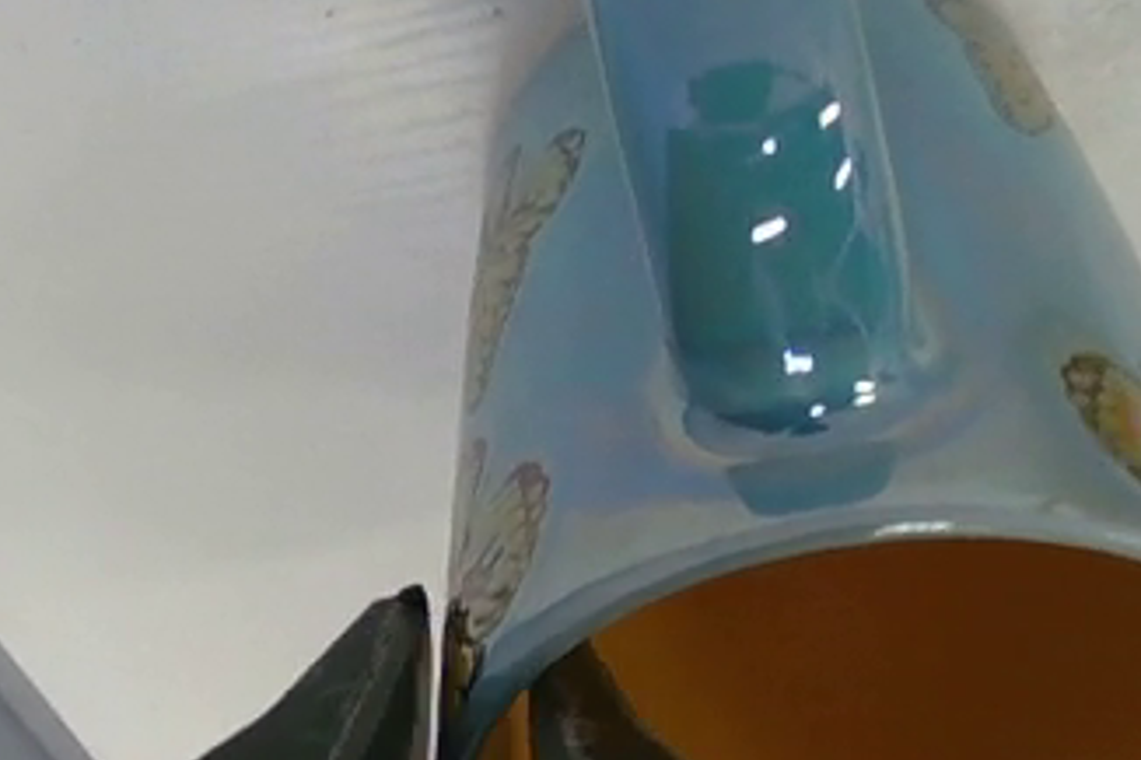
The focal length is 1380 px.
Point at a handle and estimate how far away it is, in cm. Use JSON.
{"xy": [722, 12], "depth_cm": 9.3}
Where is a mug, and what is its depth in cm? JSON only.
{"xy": [848, 439], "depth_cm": 10.4}
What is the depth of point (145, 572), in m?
0.279
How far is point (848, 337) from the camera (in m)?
0.101
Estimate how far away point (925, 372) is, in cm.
10.8
